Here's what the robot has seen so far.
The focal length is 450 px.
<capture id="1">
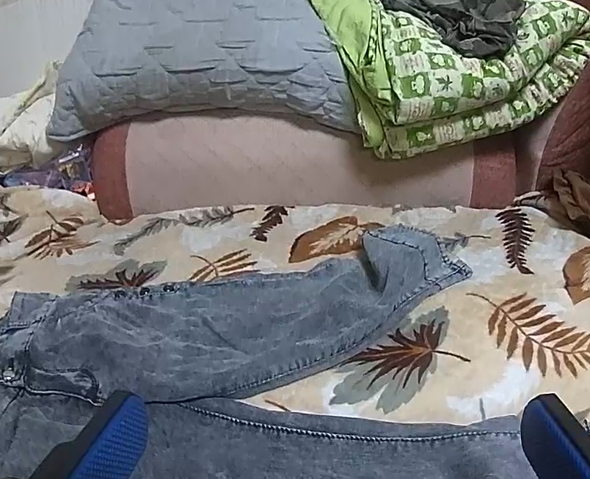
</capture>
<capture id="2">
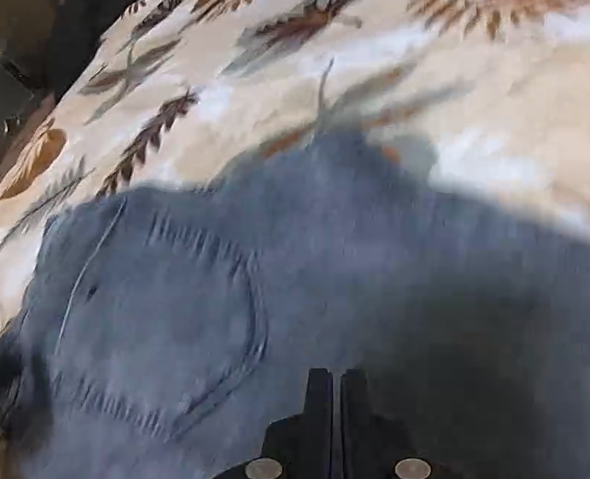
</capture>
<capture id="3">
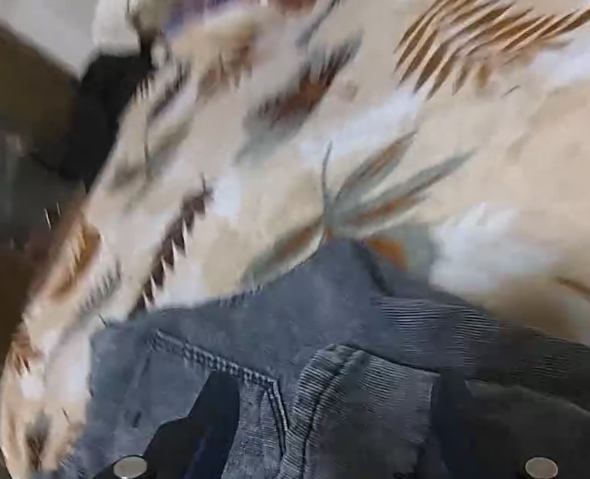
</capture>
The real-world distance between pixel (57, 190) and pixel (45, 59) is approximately 41.3 centimetres.
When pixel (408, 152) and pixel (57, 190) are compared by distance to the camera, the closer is pixel (408, 152).
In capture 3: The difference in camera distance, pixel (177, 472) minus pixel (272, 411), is -13.7 centimetres.
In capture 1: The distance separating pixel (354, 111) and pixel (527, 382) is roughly 49.3 centimetres.
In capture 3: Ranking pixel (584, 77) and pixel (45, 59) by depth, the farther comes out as pixel (45, 59).
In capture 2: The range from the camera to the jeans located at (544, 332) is 13.2 centimetres.
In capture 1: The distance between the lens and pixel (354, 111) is 70.7 centimetres.
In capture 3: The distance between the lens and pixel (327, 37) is 42.9 centimetres.
